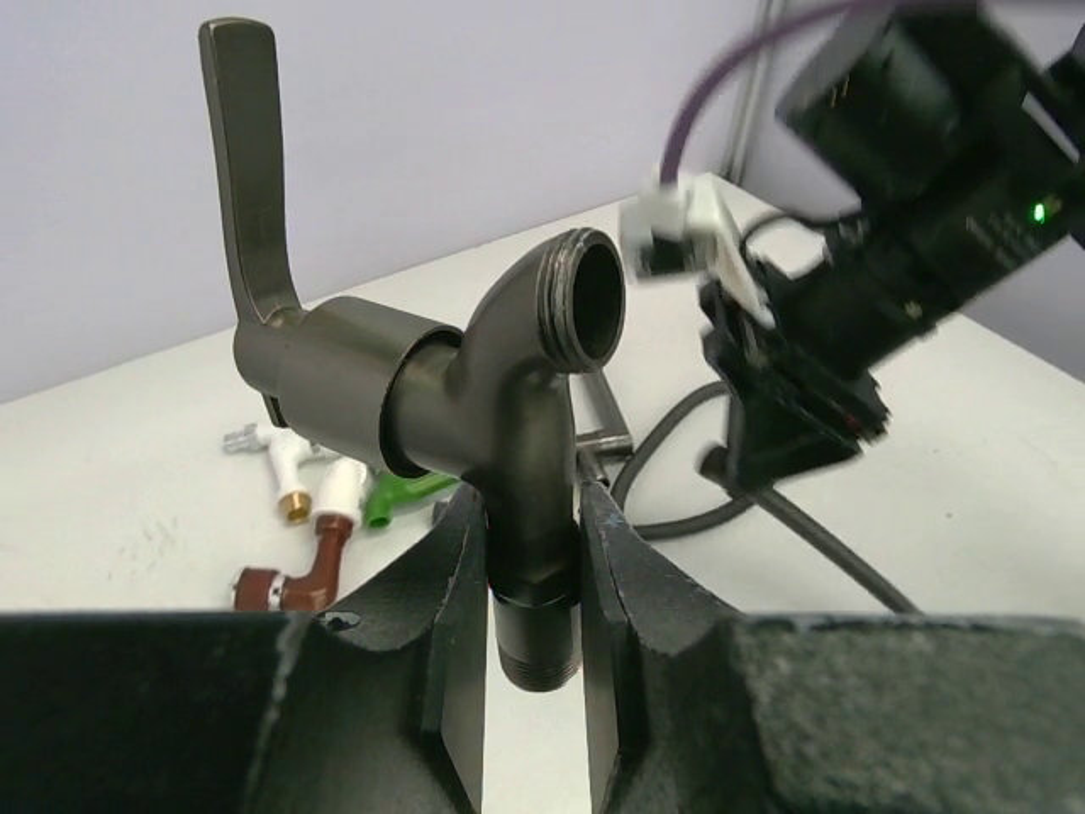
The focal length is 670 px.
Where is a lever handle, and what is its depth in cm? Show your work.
Position in the image: (239, 63)
Endpoints: (218, 173), (282, 167)
Size in pixels = √((282 − 218)² + (173 − 167)²) = 64 px
Physical size ≈ 1.1 cm
Depth = focal length × physical size / size in pixels = 670 × 1.1 / 64 = 11.5 cm
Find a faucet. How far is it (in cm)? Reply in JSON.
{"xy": [409, 394], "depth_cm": 11.1}
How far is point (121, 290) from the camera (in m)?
0.61
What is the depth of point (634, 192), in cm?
92.3
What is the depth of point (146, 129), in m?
0.54
